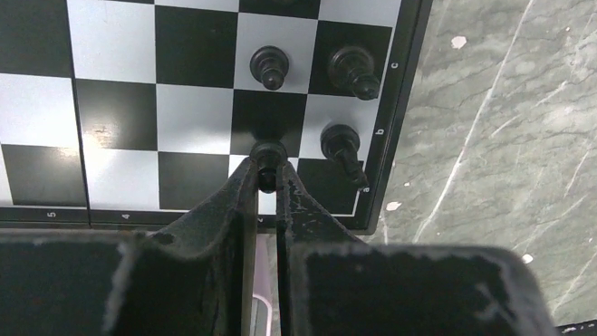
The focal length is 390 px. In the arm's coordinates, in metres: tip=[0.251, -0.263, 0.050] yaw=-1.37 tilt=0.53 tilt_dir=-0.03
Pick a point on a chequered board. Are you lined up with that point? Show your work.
Chequered board: at (90, 19)
Where the gripper would land: (263, 139)
Offset right in the picture ≈ -0.065 m
Offset up in the picture ≈ 0.052 m
Picture right, in the arm's axes = (cos(yaw), sin(yaw)) = (cos(-1.37), sin(-1.37)) = (0.199, -0.980)
Picture up, in the arm's axes = (-sin(yaw), cos(yaw)) = (0.980, 0.199)
Move = offset right × picture right + offset up × picture up = -0.065 × (0.199, -0.980) + 0.052 × (0.980, 0.199) = (0.038, 0.074) m
Target = tip + move = (0.251, -0.263) + (0.038, 0.074) = (0.289, -0.189) m
Length of the move = √(0.038² + 0.074²) = 0.083 m
Lined up (within 0.02 m)? 0.083 ≥ 0.02, so no
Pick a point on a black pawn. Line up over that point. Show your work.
Black pawn: at (268, 64)
Where the gripper would land: (263, 139)
Offset right in the picture ≈ 0.001 m
Offset up in the picture ≈ 0.035 m
Picture right, in the arm's axes = (cos(yaw), sin(yaw)) = (cos(-1.37), sin(-1.37)) = (0.199, -0.980)
Picture up, in the arm's axes = (-sin(yaw), cos(yaw)) = (0.980, 0.199)
Move = offset right × picture right + offset up × picture up = 0.001 × (0.199, -0.980) + 0.035 × (0.980, 0.199) = (0.034, 0.006) m
Target = tip + move = (0.251, -0.263) + (0.034, 0.006) = (0.285, -0.257) m
Length of the move = √(0.034² + 0.006²) = 0.035 m
Lined up before moving (within 0.02 m)? 0.035 ≥ 0.02, so no
